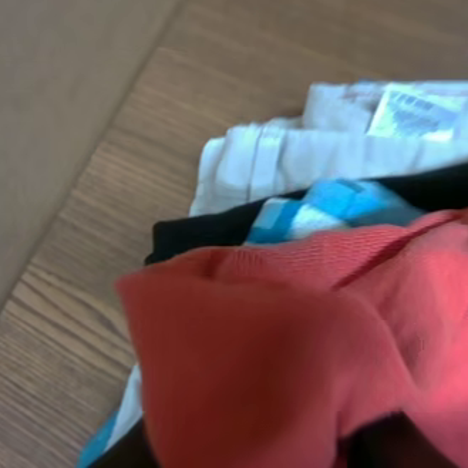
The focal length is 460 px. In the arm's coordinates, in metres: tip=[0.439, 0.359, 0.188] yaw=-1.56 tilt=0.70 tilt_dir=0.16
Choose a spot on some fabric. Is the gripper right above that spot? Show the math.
Fabric: at (268, 161)
Spot straight below the gripper: (318, 343)
Gap right in the picture: about -0.022 m
Gap up in the picture: about 0.092 m
Picture right, in the arm's axes = (cos(yaw), sin(yaw)) = (cos(-1.56), sin(-1.56)) = (0.011, -1.000)
Picture up, in the arm's axes = (-sin(yaw), cos(yaw)) = (1.000, 0.011)
Move = gap right * picture right + gap up * picture up = -0.022 * (0.011, -1.000) + 0.092 * (1.000, 0.011) = (0.092, 0.023) m
New position = tip + move = (0.439, 0.359) + (0.092, 0.023) = (0.531, 0.382) m
Distance to move = sqrt(0.092^2 + 0.023^2) = 0.095 m
Lined up (within 0.02 m)? 0.095 >= 0.02, so no
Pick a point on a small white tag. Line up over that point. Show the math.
Small white tag: at (410, 117)
Spot straight below the gripper: (318, 343)
Gap right in the picture: about 0.049 m
Gap up in the picture: about 0.108 m
Picture right, in the arm's axes = (cos(yaw), sin(yaw)) = (cos(-1.56), sin(-1.56)) = (0.011, -1.000)
Picture up, in the arm's axes = (-sin(yaw), cos(yaw)) = (1.000, 0.011)
Move = gap right * picture right + gap up * picture up = 0.049 * (0.011, -1.000) + 0.108 * (1.000, 0.011) = (0.109, -0.048) m
New position = tip + move = (0.439, 0.359) + (0.109, -0.048) = (0.548, 0.311) m
Distance to move = sqrt(0.109^2 + (-0.048)^2) = 0.119 m
Lined up before moving (within 0.02 m)? 0.119 >= 0.02, so no
